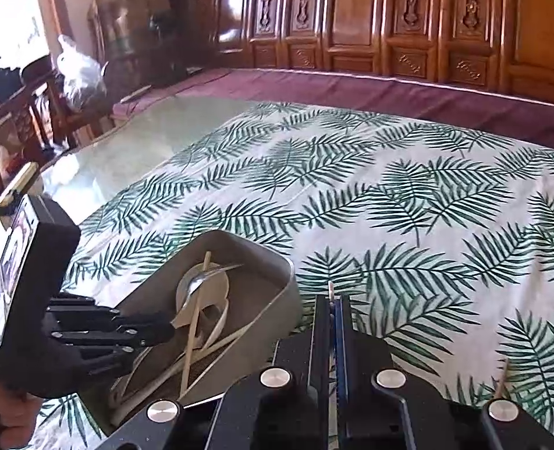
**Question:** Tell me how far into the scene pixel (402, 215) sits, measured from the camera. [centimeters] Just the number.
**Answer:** 39.6

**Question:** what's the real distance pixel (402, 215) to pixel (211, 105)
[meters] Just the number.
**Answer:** 0.634

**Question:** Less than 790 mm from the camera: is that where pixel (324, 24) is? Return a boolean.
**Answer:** False

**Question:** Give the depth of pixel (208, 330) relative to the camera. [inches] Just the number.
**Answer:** 12.3

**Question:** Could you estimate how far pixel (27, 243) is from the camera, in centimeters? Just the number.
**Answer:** 16.1

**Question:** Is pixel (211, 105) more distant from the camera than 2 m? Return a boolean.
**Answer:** False

